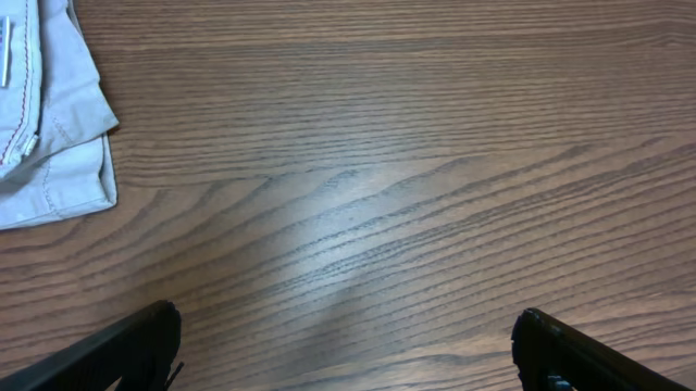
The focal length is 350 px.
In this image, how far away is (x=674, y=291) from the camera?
0.27 metres

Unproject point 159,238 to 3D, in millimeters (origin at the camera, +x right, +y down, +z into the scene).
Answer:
(-111, 25, 205)

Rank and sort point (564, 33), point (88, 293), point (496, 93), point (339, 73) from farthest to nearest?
point (564, 33), point (496, 93), point (339, 73), point (88, 293)

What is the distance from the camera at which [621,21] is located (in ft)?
0.98

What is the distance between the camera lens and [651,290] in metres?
0.26

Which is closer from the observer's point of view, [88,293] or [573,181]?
[88,293]

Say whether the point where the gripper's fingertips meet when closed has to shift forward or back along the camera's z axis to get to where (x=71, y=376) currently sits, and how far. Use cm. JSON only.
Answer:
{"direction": "back", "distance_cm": 3.6}

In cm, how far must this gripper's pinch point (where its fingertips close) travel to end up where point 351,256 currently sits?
12.9

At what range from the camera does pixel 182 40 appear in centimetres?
22.6

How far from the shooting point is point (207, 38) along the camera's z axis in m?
0.23

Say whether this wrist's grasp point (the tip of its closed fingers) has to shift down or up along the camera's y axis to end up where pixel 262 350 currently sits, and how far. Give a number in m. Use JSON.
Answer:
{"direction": "down", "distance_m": 0.056}

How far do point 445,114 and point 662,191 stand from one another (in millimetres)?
190

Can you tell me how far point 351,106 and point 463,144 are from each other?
8.4 cm

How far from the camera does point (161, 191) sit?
0.687 feet

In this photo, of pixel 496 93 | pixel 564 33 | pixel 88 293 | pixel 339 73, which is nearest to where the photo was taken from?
pixel 88 293

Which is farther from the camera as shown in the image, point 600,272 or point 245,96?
point 600,272

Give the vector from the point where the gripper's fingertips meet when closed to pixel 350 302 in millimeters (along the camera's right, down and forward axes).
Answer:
(2, 32, 124)

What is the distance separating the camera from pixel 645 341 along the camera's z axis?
0.831 ft

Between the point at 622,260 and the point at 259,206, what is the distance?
266 mm

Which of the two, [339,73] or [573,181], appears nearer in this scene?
[339,73]

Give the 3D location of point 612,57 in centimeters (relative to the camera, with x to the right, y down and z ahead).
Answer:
(21.9, -11.6, 29.1)

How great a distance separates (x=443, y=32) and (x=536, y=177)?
0.423ft

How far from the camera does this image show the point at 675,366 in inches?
10.02

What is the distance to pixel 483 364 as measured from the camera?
22.8 centimetres

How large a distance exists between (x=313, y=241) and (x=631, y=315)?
9.35 inches

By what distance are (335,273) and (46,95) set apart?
0.610 feet

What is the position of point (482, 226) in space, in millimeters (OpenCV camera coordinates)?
(92, 21, 244)
